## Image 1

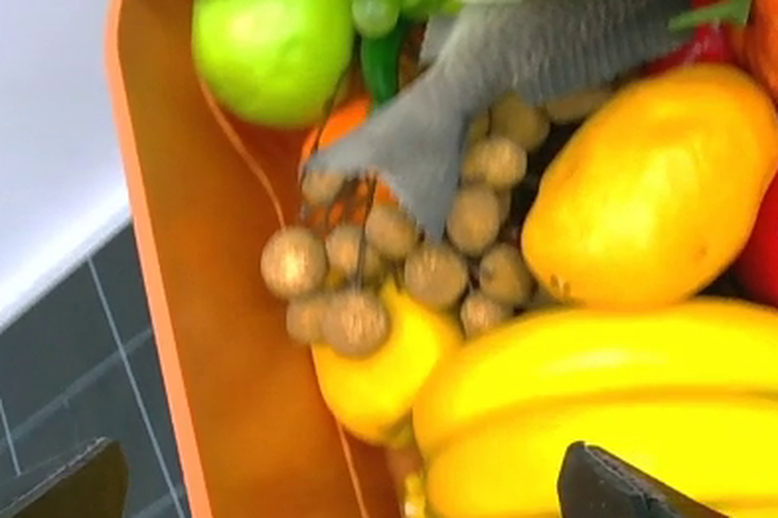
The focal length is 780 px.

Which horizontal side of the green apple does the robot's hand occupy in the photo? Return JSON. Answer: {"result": "right"}
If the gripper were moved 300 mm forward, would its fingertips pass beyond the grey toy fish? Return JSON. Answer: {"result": true}
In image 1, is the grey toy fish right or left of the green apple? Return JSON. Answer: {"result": "right"}
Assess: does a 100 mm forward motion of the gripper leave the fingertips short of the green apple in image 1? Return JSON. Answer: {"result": true}
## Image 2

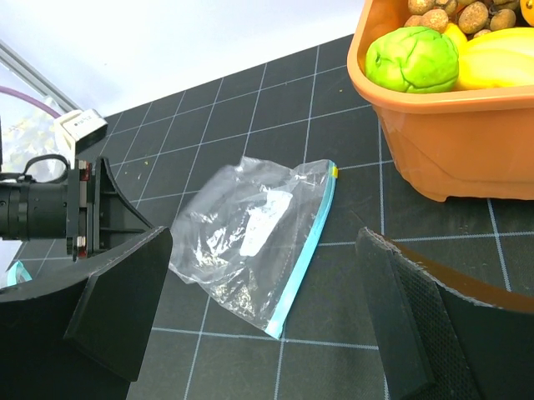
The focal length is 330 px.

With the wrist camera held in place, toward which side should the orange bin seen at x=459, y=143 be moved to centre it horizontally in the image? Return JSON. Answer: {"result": "left"}
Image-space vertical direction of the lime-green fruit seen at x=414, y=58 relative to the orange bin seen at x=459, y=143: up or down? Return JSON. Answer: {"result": "up"}
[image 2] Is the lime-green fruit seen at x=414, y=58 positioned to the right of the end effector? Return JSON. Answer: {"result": true}
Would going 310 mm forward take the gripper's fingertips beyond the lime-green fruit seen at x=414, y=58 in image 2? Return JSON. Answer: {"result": true}
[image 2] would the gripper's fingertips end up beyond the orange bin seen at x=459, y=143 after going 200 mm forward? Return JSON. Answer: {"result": true}
